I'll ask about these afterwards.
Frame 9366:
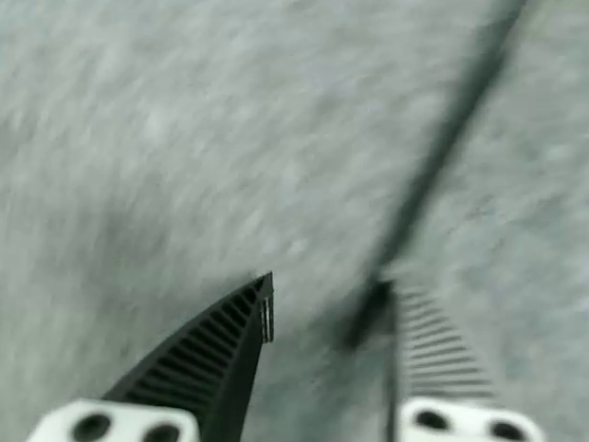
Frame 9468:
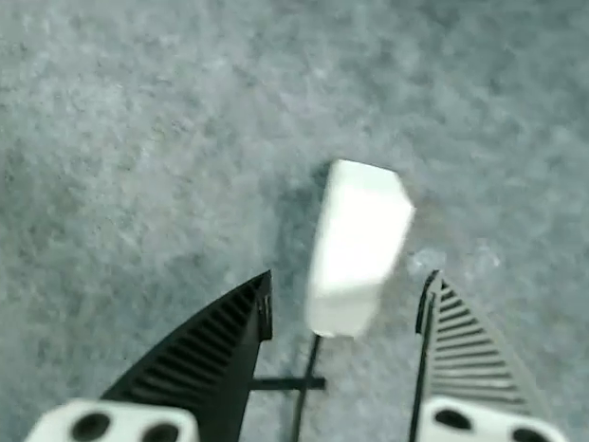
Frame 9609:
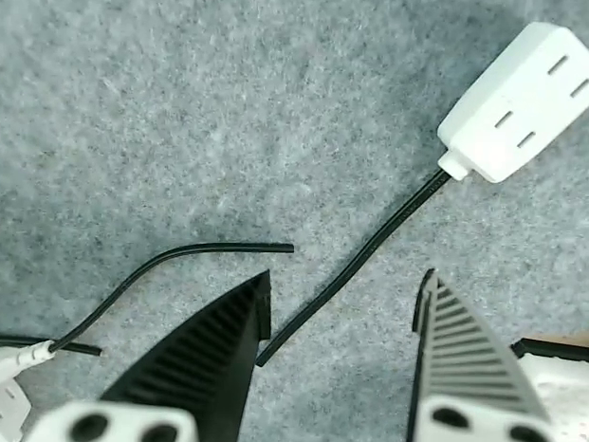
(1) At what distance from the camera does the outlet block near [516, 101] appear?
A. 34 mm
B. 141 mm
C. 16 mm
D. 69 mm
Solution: B
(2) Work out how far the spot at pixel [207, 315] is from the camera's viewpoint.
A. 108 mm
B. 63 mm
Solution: A
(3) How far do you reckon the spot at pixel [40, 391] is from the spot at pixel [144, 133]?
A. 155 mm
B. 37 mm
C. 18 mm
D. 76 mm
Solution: A
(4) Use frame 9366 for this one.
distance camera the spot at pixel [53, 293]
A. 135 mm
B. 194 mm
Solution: A
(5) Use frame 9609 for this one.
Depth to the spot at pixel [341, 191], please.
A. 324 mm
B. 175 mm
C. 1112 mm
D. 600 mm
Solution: B
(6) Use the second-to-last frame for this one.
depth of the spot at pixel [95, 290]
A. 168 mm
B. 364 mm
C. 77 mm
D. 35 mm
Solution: A
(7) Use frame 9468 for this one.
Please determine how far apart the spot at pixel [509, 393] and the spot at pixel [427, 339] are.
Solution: 20 mm
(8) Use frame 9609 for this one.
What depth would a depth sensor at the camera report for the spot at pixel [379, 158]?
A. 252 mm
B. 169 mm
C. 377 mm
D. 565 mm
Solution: B
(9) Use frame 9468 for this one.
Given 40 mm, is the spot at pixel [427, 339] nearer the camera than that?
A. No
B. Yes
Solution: A
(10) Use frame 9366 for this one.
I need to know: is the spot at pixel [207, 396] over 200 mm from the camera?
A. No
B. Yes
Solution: A
